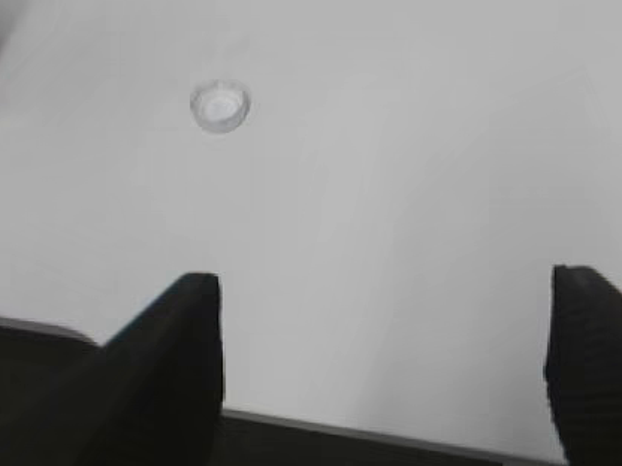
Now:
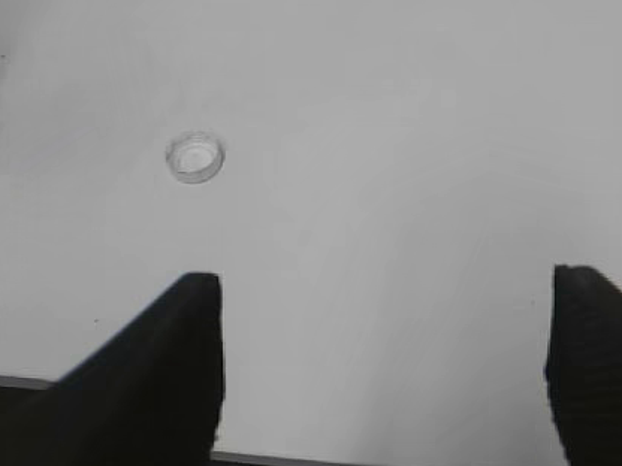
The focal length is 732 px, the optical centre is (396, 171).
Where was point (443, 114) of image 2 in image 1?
[475, 78]
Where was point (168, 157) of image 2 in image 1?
[192, 104]
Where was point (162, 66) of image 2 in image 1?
[190, 9]
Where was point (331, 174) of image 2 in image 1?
[356, 133]
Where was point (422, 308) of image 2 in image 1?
[440, 277]
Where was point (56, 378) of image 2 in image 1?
[69, 321]
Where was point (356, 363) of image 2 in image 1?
[369, 328]
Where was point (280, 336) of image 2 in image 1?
[294, 296]
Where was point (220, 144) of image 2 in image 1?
[246, 94]
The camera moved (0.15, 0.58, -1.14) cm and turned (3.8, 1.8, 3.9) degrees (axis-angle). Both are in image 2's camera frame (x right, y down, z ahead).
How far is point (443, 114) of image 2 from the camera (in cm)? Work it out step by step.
Match in image 1: (475, 78)
Lens distortion: small
Without the rotation = (475, 78) rotated by (-3.8, -1.8, -3.9) degrees = (447, 123)
Shift in y = 123 − 114 = 9 px, too small to triangulate
Depth ≈ 43.3 cm
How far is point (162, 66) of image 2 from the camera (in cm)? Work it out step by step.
Match in image 1: (190, 9)
Lens distortion: small
Without the rotation = (190, 9) rotated by (-3.8, -1.8, -3.9) degrees = (159, 73)
Shift in y = 73 − 66 = 7 px, too small to triangulate
Depth ≈ 44.4 cm
